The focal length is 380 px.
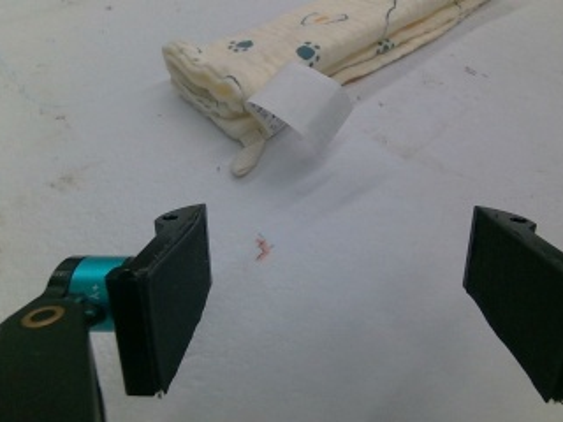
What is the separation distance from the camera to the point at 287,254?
163 millimetres

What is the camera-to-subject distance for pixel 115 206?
0.603ft

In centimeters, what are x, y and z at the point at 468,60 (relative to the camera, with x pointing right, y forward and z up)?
(12.9, 25.6, 10.4)

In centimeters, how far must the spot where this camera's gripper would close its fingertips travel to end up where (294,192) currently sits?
7.5

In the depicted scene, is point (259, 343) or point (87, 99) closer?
point (259, 343)

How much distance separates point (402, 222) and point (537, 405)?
84mm

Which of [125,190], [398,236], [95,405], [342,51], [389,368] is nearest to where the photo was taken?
[95,405]

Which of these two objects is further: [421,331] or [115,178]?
[115,178]

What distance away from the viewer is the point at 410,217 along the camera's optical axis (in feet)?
0.57

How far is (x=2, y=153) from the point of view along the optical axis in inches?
8.27

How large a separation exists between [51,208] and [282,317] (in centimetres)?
12.2

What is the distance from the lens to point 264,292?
0.15 meters

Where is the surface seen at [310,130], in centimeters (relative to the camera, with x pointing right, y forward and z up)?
(1.3, 17.0, 3.6)

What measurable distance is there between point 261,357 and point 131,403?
0.148 ft

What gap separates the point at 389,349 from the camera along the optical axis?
137mm

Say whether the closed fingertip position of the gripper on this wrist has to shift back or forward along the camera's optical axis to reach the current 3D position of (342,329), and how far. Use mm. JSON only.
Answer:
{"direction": "forward", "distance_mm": 29}

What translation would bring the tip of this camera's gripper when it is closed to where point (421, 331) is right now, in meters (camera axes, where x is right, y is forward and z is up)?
(0.037, 0.027, -0.038)

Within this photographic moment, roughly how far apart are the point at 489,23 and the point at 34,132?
1.069 feet

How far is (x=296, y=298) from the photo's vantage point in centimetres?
15.1

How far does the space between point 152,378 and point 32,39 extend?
311 millimetres

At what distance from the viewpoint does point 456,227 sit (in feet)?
0.55

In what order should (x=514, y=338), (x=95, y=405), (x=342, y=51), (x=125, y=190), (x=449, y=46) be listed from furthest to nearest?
(x=449, y=46)
(x=342, y=51)
(x=125, y=190)
(x=514, y=338)
(x=95, y=405)

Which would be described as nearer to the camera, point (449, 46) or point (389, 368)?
point (389, 368)

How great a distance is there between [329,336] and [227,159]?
0.11 metres

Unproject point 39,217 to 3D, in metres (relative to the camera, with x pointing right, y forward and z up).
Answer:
(-0.111, 0.181, -0.003)

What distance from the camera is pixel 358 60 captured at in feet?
0.77

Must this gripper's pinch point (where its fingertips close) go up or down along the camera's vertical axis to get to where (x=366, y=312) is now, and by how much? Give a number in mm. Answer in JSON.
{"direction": "down", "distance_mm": 32}
